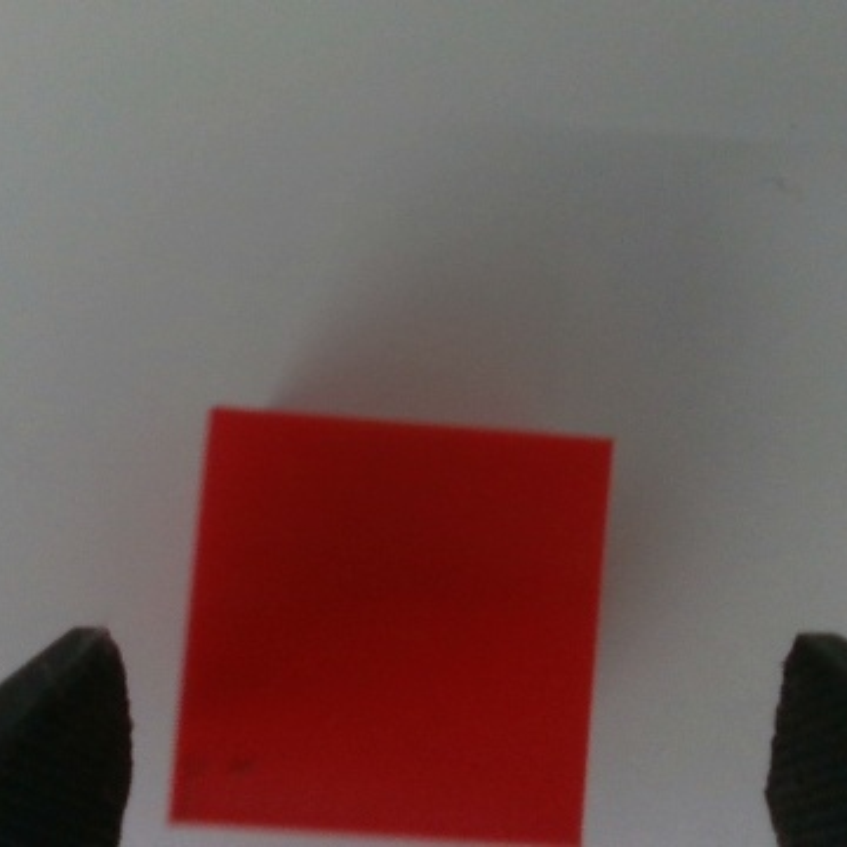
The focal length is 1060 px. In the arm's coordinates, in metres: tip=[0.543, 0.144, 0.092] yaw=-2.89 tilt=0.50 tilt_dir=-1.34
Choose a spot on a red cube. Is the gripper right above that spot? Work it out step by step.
Red cube: at (387, 685)
Where the gripper would land: (438, 701)
Offset right in the image ≈ -0.007 m
Offset up in the image ≈ 0.002 m
Image right, in the arm's axes = (cos(yaw), sin(yaw)) = (cos(-2.89), sin(-2.89)) = (-0.969, -0.249)
Image up, in the arm's axes = (-sin(yaw), cos(yaw)) = (0.249, -0.969)
Move = offset right * image right + offset up * image up = -0.007 * (-0.969, -0.249) + 0.002 * (0.249, -0.969) = (0.007, 0.000) m
Goal = tip + move = (0.543, 0.144) + (0.007, 0.000) = (0.550, 0.144) m
Distance to move = sqrt(0.007^2 + 0.000^2) = 0.007 m
Lined up (within 0.02 m)? 0.007 < 0.02, so yes
